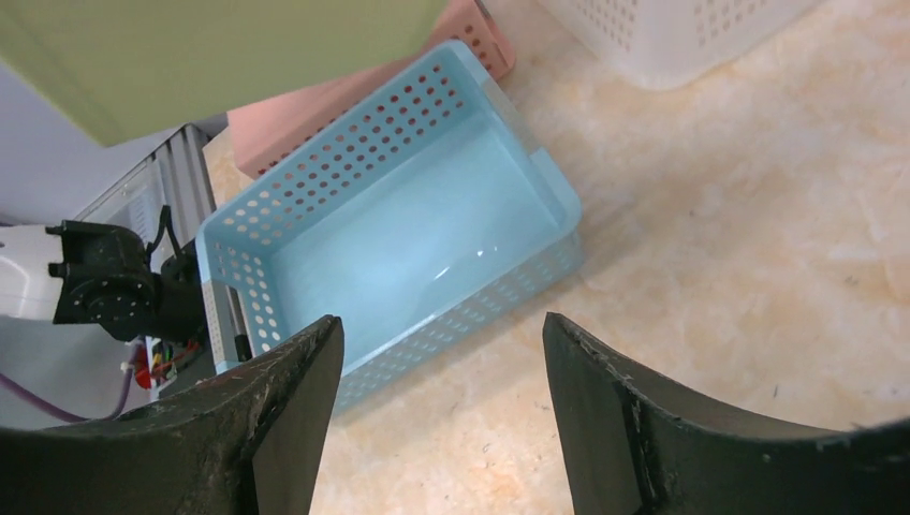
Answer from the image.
Relative to the gripper, the white basket seen at (664, 40) is on the right.
The pink basket seen at (276, 123) sits 363 mm from the gripper's fingertips.
In the pointing direction, the distance still to close between the jaws and the white basket seen at (664, 40) is 278 mm.
Distance from the fingertips to the blue perforated basket seen at (399, 231): 298 mm.
